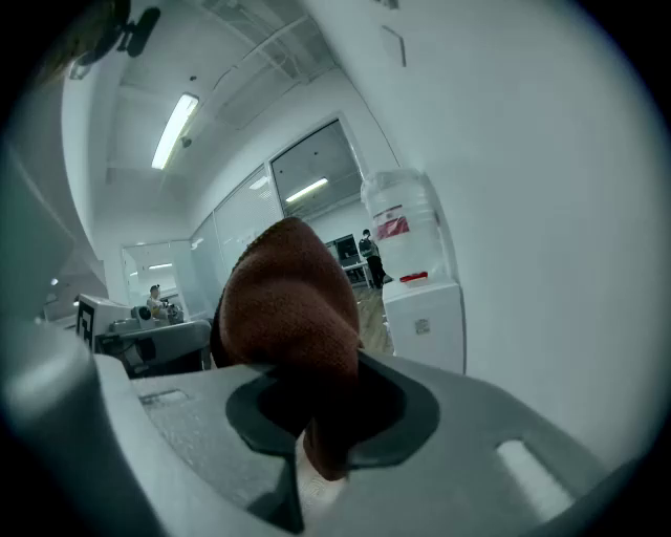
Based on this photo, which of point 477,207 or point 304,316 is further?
point 477,207

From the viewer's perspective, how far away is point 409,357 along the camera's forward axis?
21.15 inches

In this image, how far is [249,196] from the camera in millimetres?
1651

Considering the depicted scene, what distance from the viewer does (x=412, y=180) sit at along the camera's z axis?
1.599ft

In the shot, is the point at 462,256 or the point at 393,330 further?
the point at 393,330

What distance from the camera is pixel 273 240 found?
0.277ft

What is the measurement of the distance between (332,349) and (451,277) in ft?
2.013

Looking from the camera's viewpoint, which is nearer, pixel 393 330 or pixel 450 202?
pixel 450 202

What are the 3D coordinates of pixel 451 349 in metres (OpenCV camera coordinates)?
(0.430, 0.306, 0.486)

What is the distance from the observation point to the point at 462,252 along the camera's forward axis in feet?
1.254

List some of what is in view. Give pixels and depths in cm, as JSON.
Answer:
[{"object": "cloth", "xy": [288, 304], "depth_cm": 7.4}, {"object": "dispenser", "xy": [425, 319], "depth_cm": 50.3}]

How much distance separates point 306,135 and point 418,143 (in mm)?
1378

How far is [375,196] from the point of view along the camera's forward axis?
0.534 metres

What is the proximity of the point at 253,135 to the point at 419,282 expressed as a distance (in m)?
2.344

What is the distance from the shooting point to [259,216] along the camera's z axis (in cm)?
163.0

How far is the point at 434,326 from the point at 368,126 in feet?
4.472

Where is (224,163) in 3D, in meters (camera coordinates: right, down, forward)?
(-1.582, -1.490, 1.708)

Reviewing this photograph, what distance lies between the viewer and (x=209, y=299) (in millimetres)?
2396
